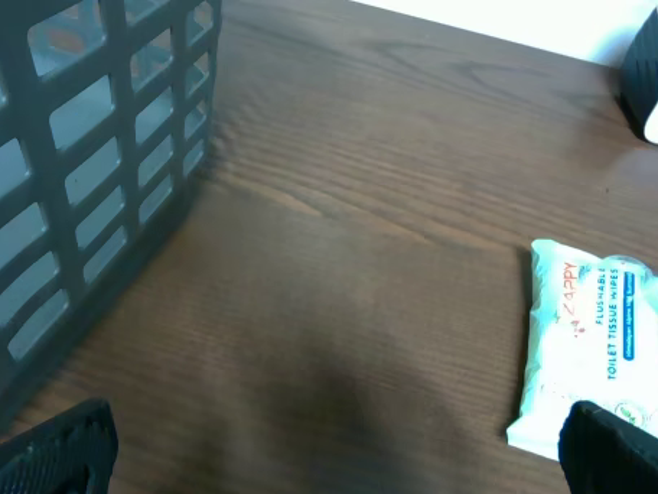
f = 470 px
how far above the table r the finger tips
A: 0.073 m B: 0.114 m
B

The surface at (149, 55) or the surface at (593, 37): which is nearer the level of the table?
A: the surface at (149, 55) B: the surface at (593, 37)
B

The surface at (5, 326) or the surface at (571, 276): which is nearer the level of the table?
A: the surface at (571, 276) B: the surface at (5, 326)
A

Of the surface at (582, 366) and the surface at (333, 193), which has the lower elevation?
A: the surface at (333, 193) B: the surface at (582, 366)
A

